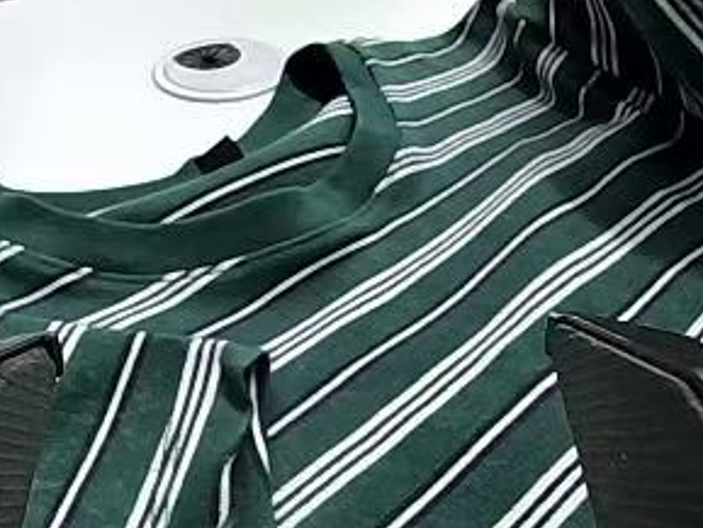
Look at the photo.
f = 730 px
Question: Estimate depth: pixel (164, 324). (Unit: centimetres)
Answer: Around 20.8 cm.

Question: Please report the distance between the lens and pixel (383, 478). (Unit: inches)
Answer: 6.7 in.

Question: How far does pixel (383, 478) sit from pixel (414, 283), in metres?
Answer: I'd say 0.075 m.

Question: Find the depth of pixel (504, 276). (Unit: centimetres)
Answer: Its depth is about 23.3 cm.

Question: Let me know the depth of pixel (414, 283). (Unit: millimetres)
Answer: 231 mm from the camera.

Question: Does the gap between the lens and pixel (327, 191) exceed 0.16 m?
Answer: Yes.

